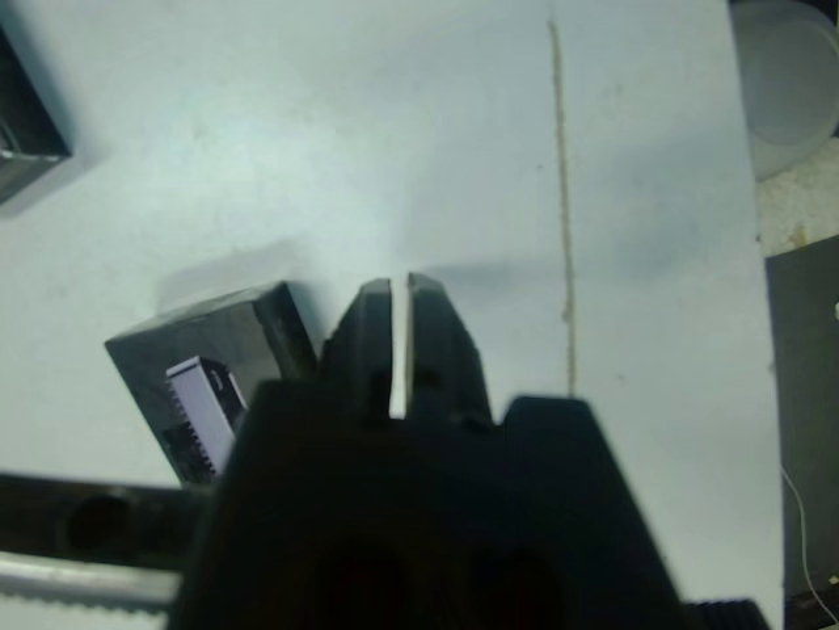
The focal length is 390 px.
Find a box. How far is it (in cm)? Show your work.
Position in the image: (193, 364)
Edges: (145, 417), (308, 340)
Apparent span = sqrt((308 - 145)**2 + (417 - 340)**2) = 180 px
Real span ~ 5.9 cm
Distance from the camera = focal length * real span / apparent span = 390 * 5.9 / 180 = 12.8 cm
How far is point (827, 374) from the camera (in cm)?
76.6
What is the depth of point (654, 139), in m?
0.112
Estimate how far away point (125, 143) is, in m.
0.125
